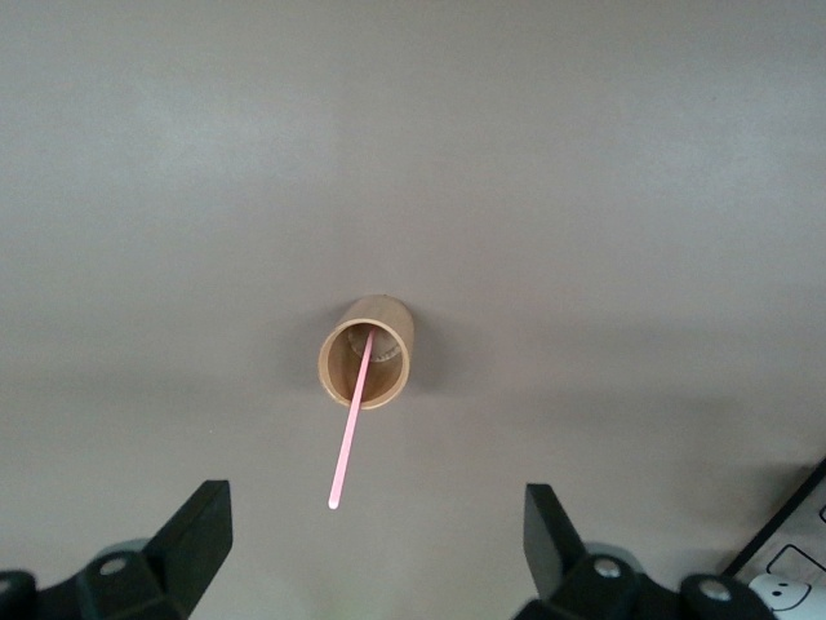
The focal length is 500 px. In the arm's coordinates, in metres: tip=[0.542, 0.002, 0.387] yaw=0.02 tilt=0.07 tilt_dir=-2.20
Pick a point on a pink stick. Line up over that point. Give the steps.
Pink stick: pixel (368, 345)
Where the gripper would land: (418, 305)
Error right in the image ≈ -0.047 m
Error up in the image ≈ -0.028 m
Image right, in the arm's axes = (cos(yaw), sin(yaw)) = (cos(0.02), sin(0.02)) = (1.000, 0.020)
Image up, in the arm's axes = (-sin(yaw), cos(yaw)) = (-0.020, 1.000)
Move = error right × image right + error up × image up = -0.047 × (1.000, 0.020) + (-0.028) × (-0.020, 1.000) = (-0.046, -0.029) m
Goal = tip + move = (0.542, 0.002) + (-0.046, -0.029) = (0.496, -0.027) m
Length of the move = √((-0.046)² + (-0.029)²) = 0.054 m
Lined up already (within 0.02 m)? 0.054 ≥ 0.02, so no
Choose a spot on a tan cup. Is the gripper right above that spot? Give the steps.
Tan cup: pixel (340, 358)
Where the gripper would land: (418, 305)
Error right in the image ≈ -0.074 m
Error up in the image ≈ -0.040 m
Image right, in the arm's axes = (cos(yaw), sin(yaw)) = (cos(0.02), sin(0.02)) = (1.000, 0.020)
Image up, in the arm's axes = (-sin(yaw), cos(yaw)) = (-0.020, 1.000)
Move = error right × image right + error up × image up = -0.074 × (1.000, 0.020) + (-0.040) × (-0.020, 1.000) = (-0.073, -0.041) m
Goal = tip + move = (0.542, 0.002) + (-0.073, -0.041) = (0.469, -0.039) m
Length of the move = √((-0.073)² + (-0.041)²) = 0.084 m
Lined up (within 0.02 m)? 0.084 ≥ 0.02, so no
